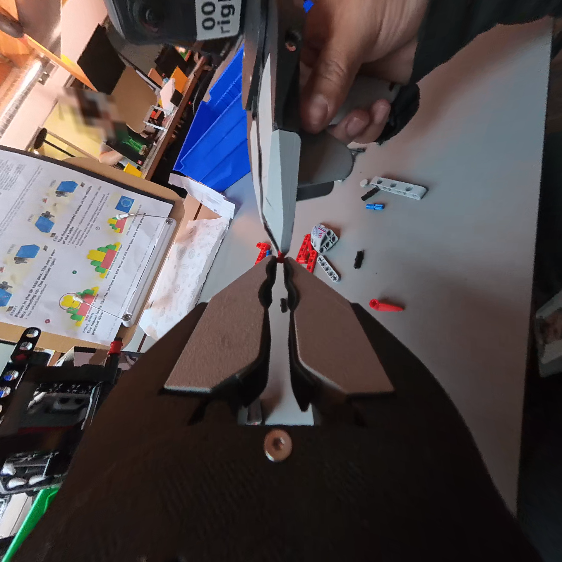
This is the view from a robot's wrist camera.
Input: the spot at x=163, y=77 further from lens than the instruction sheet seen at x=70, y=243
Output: Yes.
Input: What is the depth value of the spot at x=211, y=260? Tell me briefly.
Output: Estimated at 42.2 centimeters.
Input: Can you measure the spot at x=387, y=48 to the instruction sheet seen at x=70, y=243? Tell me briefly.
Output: 51.5 centimeters
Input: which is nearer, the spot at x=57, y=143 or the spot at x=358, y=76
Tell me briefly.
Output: The nearer one is the spot at x=358, y=76.
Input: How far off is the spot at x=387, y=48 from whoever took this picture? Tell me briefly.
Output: Roughly 13.9 centimeters from the viewpoint.
